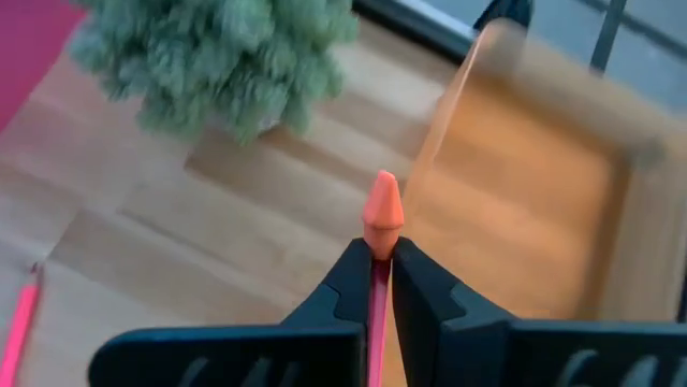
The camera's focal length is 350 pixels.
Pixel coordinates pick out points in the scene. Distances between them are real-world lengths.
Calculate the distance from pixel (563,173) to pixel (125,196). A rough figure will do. Roughly 0.35 meters.
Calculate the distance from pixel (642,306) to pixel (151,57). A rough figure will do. Roughly 0.34 meters.
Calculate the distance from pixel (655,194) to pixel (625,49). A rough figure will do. Roughly 1.73 meters.
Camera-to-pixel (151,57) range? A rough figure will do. It's 0.15 meters away.
